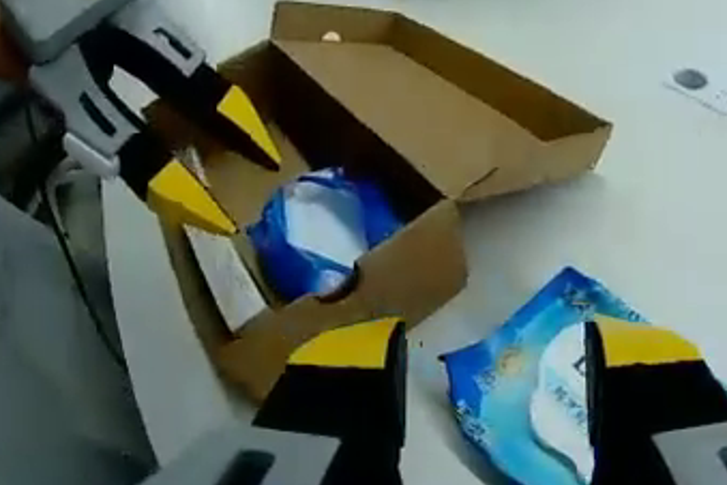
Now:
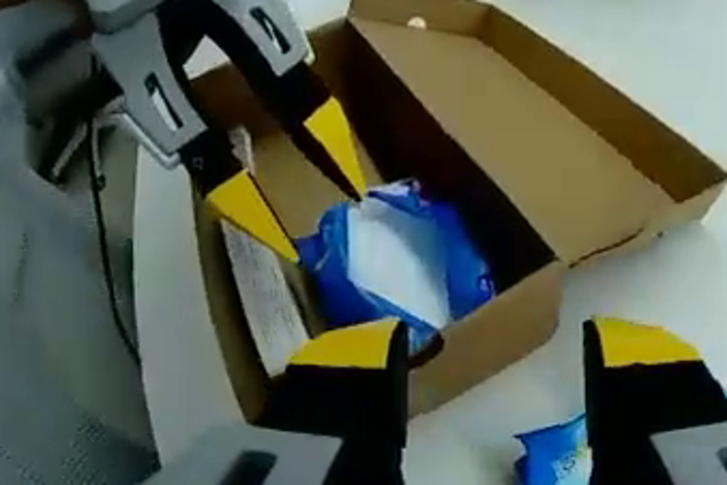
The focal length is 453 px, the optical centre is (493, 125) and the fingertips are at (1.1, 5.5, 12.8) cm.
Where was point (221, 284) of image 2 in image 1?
[190, 275]
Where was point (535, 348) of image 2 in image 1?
[457, 293]
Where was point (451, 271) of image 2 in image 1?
[369, 230]
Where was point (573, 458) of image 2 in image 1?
[492, 373]
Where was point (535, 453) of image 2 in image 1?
[455, 370]
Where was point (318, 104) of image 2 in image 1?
[222, 94]
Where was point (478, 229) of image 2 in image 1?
[397, 200]
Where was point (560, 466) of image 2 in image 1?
[482, 380]
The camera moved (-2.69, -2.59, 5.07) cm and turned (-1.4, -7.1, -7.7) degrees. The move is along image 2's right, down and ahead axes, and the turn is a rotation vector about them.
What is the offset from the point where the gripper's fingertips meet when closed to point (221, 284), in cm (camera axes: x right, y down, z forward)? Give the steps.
Same point in image 1: (190, 275)
Lens distortion: too large to triangulate
Depth: about 19.7 cm
Right of the camera: about -14.3 cm
Down from the camera: about 8.4 cm
Offset = (right, down, depth) - fingertips = (-14.3, 8.4, 19.7) - (1.1, 5.5, 12.8) = (-15.4, 2.9, 6.9) cm
Would closing now pinch that exact spot? no
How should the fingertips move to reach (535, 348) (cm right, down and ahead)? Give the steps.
Same point in image 1: (457, 293)
Lens distortion: too large to triangulate
Depth: about 23.5 cm
Right of the camera: about 2.4 cm
Down from the camera: about 12.7 cm
Offset = (right, down, depth) - fingertips = (2.4, 12.7, 23.5) - (1.1, 5.5, 12.8) = (1.3, 7.2, 10.7) cm
Would closing now pinch that exact spot? no
